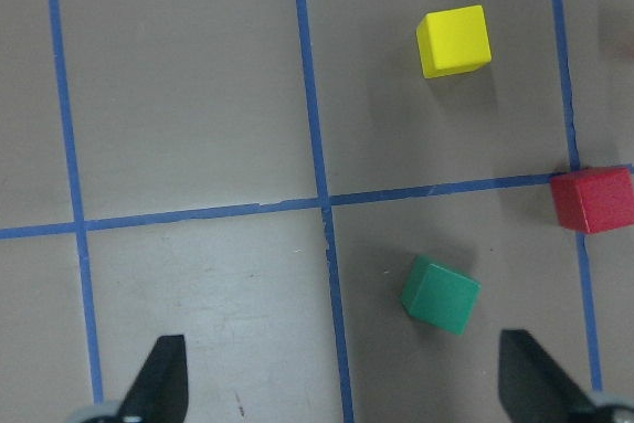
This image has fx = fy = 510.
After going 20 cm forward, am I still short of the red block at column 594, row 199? Yes.
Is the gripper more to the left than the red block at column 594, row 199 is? Yes.
